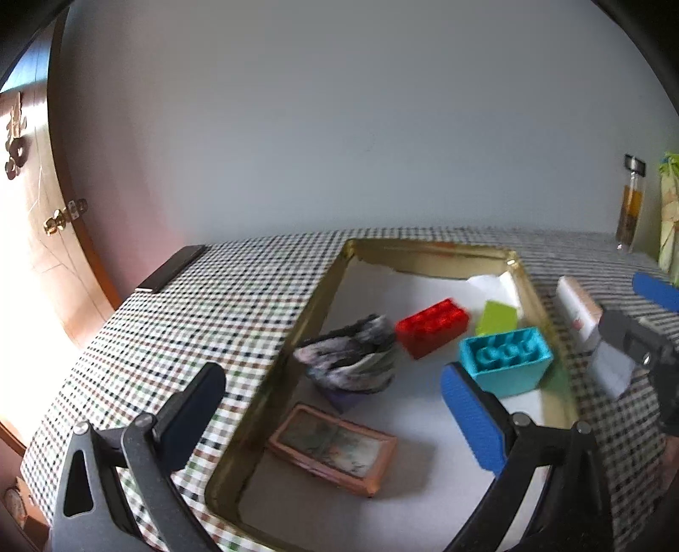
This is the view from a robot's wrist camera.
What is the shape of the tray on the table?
The tray is rectangular with rounded corners.
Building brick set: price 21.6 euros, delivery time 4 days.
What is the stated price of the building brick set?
21.6 euros
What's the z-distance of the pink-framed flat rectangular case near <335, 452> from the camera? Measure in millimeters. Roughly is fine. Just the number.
125
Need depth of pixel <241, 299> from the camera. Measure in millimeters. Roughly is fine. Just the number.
309
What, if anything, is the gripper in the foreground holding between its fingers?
Nothing
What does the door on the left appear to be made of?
Wood
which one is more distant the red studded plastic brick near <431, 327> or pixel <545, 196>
pixel <545, 196>
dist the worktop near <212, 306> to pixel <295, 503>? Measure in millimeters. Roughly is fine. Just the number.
254
